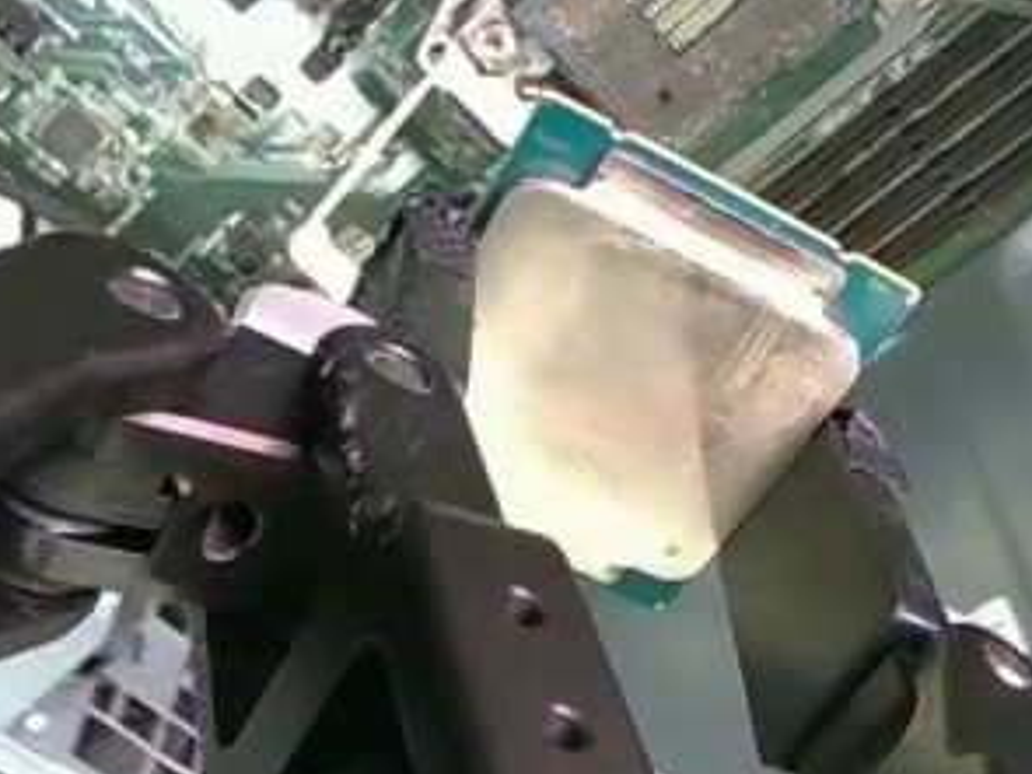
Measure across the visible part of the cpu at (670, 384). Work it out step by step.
Physical size ≈ 4.0 cm
Edge pixels: (473, 276), (795, 453)
Size in the image = √((795 − 473)² + (453 − 276)²) = 367 px
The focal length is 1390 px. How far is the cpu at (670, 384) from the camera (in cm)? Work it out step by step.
Depth = focal length × physical size ÷ size in the image = 1390 × 4.0 ÷ 367 = 15.1 cm
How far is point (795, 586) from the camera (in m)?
0.14
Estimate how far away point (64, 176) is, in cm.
31.9
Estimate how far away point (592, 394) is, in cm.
14.7
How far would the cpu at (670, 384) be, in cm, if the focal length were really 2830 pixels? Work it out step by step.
Depth = focal length × physical size ÷ size in the image = 2830 × 4.0 ÷ 367 = 30.8 cm
